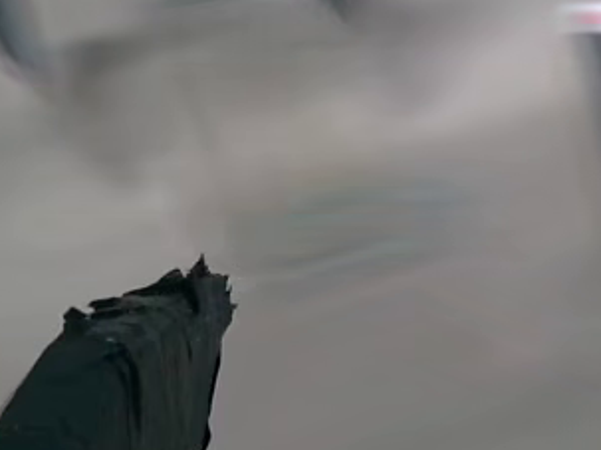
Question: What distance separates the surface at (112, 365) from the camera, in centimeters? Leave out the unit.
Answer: 7.3

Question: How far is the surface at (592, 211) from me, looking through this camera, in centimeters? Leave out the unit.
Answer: 19.4

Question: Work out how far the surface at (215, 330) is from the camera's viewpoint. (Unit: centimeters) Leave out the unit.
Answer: 10.1

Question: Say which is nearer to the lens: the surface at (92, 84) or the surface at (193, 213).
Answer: surface at (193, 213)

